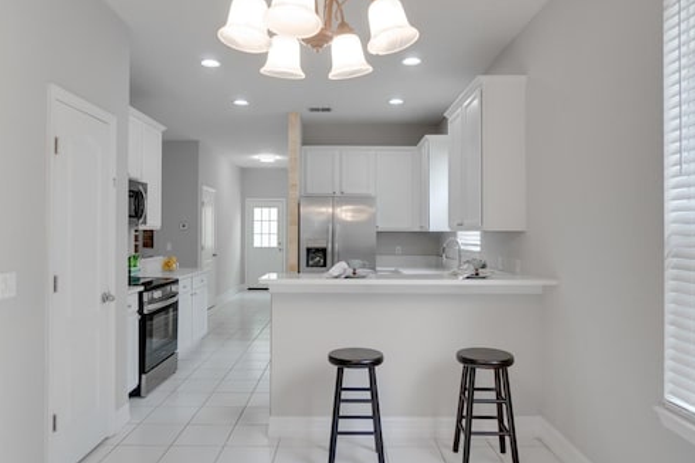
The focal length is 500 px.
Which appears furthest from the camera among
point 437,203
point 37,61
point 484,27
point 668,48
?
point 437,203

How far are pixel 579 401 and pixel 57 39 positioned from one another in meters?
3.51

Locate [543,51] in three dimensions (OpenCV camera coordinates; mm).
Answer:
(1289, -1178, 3306)

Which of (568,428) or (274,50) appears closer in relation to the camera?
(274,50)

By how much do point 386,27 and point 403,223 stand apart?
476cm

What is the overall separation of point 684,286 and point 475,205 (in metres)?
1.94

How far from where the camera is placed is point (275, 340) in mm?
3387

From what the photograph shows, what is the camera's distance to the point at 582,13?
2793 millimetres

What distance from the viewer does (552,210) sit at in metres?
3.19

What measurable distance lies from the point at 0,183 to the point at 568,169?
2957mm

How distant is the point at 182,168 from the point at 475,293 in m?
6.01

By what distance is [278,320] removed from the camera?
3.39m

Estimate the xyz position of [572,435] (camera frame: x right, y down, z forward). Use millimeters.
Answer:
(1304, 1183, 2918)

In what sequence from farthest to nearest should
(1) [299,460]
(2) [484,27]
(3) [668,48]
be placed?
(2) [484,27]
(1) [299,460]
(3) [668,48]

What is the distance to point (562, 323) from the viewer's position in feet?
10.1

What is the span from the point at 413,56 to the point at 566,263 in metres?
2.15

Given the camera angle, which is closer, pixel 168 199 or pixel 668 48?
pixel 668 48

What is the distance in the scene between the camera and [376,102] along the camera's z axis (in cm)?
565

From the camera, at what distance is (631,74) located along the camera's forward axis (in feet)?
7.59

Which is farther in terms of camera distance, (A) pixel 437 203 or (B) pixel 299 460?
(A) pixel 437 203

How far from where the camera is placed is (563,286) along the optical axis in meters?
3.05

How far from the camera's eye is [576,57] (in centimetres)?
285

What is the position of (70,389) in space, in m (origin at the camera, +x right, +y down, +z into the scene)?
(-1.59, 0.90, 2.81)
